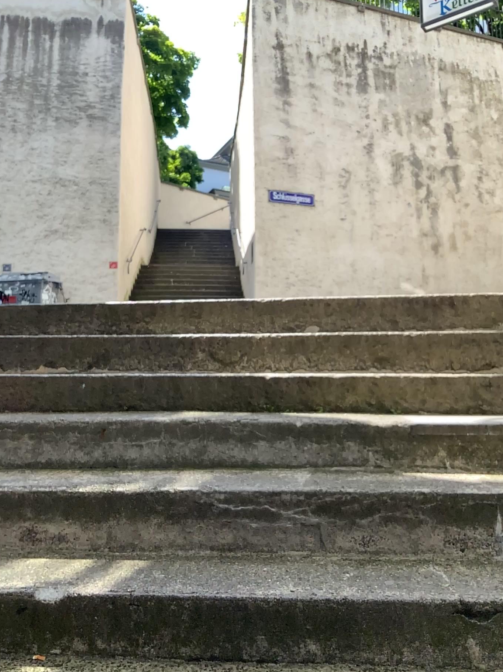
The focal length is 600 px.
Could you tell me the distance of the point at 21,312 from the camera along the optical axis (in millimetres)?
2872

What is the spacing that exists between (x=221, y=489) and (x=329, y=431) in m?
0.46

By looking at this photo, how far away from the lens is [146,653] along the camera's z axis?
134 centimetres

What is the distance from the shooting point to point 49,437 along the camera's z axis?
2.01m

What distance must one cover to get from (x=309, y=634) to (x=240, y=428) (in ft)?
2.48

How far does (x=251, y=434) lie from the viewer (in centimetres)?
196

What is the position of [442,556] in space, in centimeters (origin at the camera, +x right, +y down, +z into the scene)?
(49, 57, 154)

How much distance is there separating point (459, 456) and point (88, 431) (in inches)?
47.6

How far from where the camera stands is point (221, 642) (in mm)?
1328

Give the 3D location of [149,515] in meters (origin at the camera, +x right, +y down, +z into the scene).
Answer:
(-0.28, 0.50, 1.66)

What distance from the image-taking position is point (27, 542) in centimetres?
164

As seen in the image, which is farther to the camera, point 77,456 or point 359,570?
point 77,456

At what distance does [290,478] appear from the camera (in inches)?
69.0

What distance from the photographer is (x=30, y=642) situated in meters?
1.36

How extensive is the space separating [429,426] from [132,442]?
0.97 metres

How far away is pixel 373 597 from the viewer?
1.32 metres

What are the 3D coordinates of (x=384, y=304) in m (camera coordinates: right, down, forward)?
(0.61, -0.14, 2.72)

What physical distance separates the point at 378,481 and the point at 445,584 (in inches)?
13.8

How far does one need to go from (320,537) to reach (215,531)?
286mm
